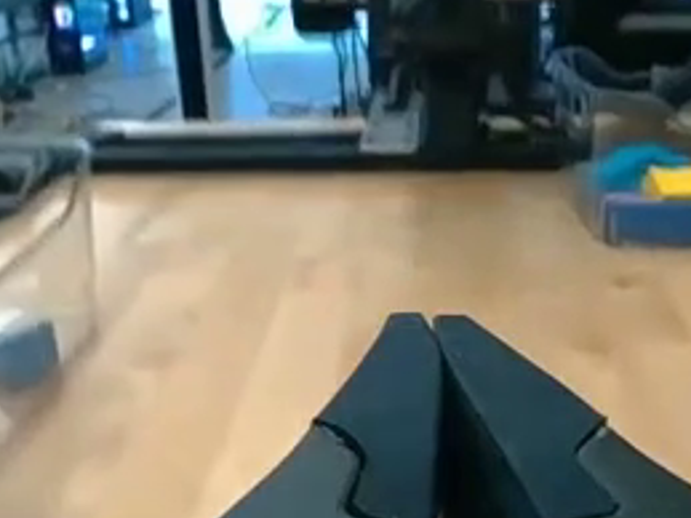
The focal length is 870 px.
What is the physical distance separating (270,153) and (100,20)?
458.1 cm

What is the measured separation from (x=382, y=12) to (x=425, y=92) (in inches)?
7.32

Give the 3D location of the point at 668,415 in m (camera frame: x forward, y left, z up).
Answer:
(0.407, -0.151, -0.072)

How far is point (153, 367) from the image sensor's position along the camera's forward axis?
47.4 centimetres

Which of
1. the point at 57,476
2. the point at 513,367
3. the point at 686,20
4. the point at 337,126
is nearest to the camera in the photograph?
the point at 513,367

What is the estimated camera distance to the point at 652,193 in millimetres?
607

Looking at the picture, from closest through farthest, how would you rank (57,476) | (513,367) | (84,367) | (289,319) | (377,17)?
(513,367) < (57,476) < (84,367) < (289,319) < (377,17)

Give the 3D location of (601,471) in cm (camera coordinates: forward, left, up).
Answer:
(6.7, -2.0, -1.6)

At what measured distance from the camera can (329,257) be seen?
1.957 feet

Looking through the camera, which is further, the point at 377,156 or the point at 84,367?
the point at 377,156

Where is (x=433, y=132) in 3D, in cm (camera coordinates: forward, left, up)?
(75.1, -7.7, 11.1)

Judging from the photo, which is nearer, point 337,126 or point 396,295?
point 396,295

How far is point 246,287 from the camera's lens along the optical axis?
561 mm

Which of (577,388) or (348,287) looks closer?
(577,388)

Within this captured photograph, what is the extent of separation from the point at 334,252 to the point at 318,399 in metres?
0.19

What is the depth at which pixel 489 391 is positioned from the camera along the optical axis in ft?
0.27

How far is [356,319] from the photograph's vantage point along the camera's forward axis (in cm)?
51.0

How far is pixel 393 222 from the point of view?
647 mm

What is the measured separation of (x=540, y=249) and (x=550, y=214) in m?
0.07

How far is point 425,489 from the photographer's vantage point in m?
0.07

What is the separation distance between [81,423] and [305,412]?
110 millimetres

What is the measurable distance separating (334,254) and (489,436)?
0.53 m

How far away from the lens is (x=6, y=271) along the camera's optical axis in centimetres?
39.6
